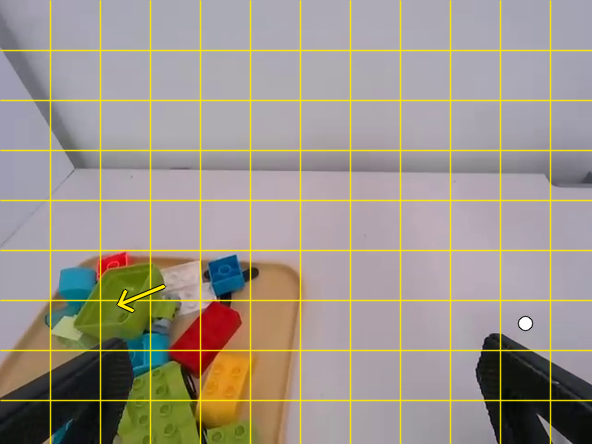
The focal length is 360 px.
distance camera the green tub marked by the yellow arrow 353 millimeters
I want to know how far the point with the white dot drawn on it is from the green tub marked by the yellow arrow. 392 millimeters
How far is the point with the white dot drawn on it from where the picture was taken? 338 millimeters
